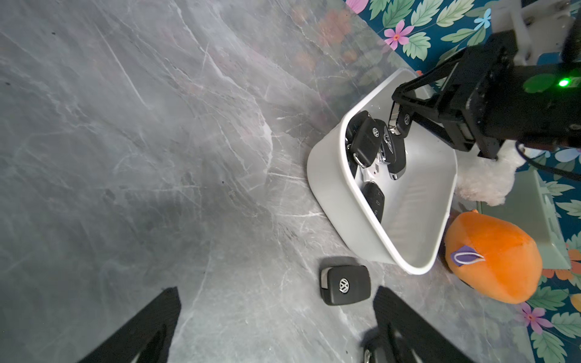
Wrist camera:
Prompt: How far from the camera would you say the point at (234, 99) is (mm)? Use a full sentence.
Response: The camera's distance to the point at (234, 99) comes out to 202 millimetres.

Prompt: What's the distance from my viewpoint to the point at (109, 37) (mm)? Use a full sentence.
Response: From the lens, the point at (109, 37) is about 157 millimetres away.

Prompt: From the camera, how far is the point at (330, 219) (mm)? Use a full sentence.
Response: Judging by eye, the point at (330, 219) is 221 millimetres from the camera.

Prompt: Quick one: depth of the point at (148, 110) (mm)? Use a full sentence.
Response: The scene depth at the point at (148, 110) is 159 millimetres.

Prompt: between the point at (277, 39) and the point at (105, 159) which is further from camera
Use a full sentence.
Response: As for the point at (277, 39) and the point at (105, 159), the farther away is the point at (277, 39).

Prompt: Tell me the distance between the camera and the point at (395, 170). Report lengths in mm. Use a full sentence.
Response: Measured from the camera, the point at (395, 170) is 308 millimetres away.

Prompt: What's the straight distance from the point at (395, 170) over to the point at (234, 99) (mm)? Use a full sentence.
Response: The 3D distance between the point at (395, 170) and the point at (234, 99) comes to 253 millimetres.

